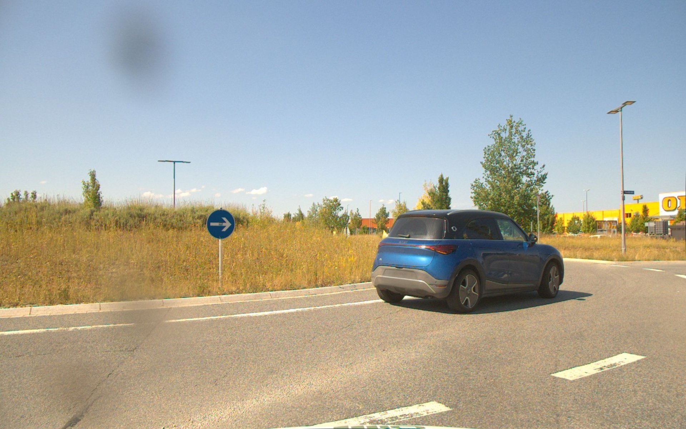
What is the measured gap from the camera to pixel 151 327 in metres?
7.90

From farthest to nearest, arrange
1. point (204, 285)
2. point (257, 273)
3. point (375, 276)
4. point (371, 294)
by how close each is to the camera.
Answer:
point (257, 273)
point (204, 285)
point (371, 294)
point (375, 276)

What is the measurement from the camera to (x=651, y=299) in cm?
1072

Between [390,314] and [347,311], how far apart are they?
0.73 metres

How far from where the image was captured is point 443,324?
320 inches

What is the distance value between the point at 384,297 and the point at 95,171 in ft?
43.8

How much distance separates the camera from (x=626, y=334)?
7.40 meters

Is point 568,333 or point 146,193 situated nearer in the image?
point 568,333

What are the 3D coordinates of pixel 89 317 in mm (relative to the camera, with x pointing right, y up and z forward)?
(-3924, -1539, 8736)

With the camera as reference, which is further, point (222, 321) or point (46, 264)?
point (46, 264)

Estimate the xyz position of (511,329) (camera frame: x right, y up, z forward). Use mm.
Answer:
(2184, -1507, 7712)

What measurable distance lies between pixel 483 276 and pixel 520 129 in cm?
4490

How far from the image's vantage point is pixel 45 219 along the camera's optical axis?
16.2 metres

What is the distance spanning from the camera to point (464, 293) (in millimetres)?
9143

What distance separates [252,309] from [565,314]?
5.01m

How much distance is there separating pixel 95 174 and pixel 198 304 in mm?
11344

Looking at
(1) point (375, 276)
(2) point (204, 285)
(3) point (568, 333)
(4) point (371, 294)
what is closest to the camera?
(3) point (568, 333)

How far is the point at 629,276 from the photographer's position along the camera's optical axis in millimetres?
15615

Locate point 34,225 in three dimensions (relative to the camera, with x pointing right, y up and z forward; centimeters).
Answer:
(-838, -38, 1541)

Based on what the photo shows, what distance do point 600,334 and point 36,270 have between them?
1059cm

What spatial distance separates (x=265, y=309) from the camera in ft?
31.2

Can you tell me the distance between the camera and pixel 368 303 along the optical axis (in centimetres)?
1006

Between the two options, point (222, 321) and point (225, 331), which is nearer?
point (225, 331)
